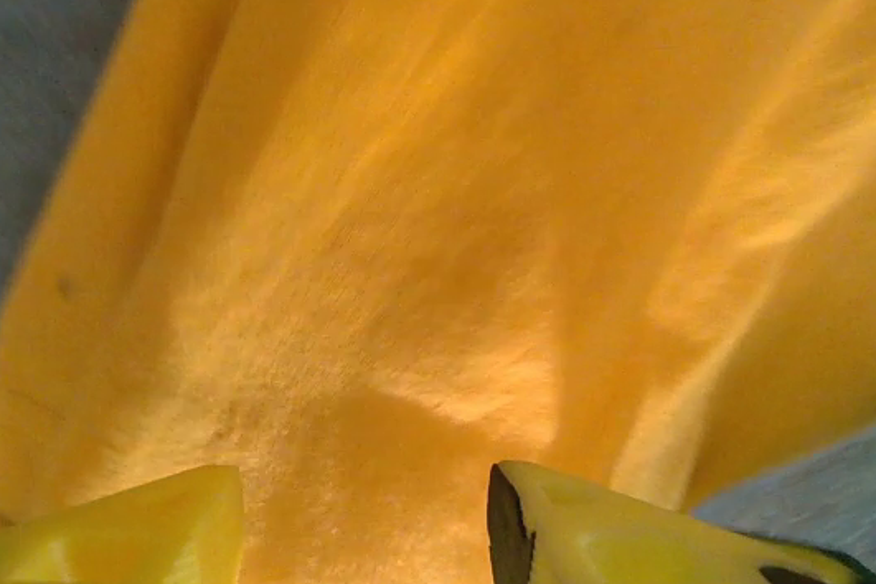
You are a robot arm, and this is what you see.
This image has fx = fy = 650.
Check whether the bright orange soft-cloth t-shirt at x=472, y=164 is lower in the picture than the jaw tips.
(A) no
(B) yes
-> A
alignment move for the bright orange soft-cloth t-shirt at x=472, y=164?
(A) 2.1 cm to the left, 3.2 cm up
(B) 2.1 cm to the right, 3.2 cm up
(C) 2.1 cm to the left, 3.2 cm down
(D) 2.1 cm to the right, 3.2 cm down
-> B
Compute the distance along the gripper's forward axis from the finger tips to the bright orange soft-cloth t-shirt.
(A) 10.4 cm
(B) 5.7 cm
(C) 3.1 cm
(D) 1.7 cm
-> B
